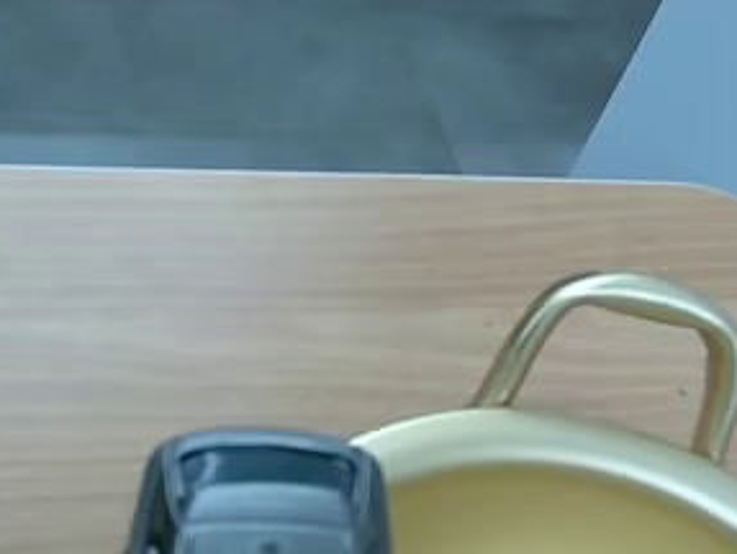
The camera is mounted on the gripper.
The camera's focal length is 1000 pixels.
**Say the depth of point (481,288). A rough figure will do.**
40 cm

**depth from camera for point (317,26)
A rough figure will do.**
176 cm

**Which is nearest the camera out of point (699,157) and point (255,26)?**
point (699,157)

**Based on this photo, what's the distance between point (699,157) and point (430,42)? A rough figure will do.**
134 cm

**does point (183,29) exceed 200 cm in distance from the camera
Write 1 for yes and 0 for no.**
0

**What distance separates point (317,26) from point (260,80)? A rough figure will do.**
19 cm

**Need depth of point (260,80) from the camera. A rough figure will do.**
163 cm

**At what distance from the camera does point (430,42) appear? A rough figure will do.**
182 cm

